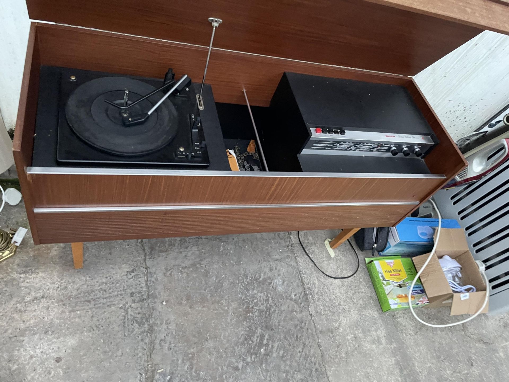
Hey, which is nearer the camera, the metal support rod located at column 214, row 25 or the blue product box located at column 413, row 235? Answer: metal support rod
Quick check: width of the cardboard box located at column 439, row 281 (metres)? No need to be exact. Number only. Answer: 0.2
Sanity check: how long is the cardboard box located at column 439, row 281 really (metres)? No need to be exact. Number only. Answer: 0.3
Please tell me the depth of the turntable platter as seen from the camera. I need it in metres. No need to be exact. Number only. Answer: 1.1
